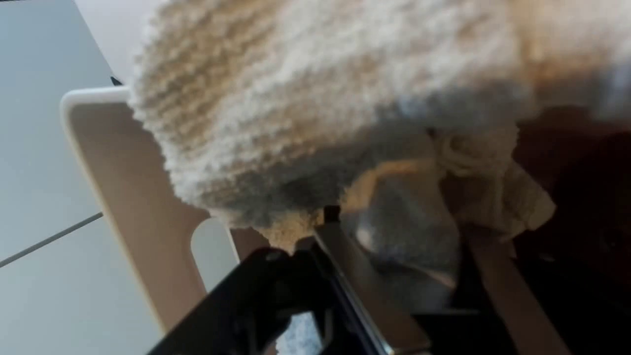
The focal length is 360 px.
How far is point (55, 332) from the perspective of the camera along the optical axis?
1.900 ft

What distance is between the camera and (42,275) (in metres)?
0.587

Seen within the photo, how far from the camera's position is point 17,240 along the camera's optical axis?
0.579 meters

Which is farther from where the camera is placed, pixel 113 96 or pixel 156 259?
pixel 156 259

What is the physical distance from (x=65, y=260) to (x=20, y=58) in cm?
34.6

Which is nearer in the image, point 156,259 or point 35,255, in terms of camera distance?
point 156,259

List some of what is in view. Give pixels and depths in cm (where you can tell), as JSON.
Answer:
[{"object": "white towel", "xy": [320, 89]}, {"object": "white basket", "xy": [130, 178], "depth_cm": 19.3}]

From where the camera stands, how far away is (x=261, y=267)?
9.9 centimetres

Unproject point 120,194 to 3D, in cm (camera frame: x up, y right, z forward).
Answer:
(-0.8, -10.4, 19.1)

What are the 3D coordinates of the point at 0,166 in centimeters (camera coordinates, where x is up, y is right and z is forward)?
(2.1, -51.3, 58.7)

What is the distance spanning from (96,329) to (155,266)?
0.520 meters

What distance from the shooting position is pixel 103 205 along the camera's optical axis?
0.611 feet

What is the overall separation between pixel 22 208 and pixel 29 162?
0.078 metres

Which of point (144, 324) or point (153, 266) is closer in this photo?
point (153, 266)

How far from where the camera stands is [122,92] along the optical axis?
0.456ft

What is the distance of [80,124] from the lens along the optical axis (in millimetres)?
163

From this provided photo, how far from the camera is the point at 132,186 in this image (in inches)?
7.67

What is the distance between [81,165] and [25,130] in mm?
581
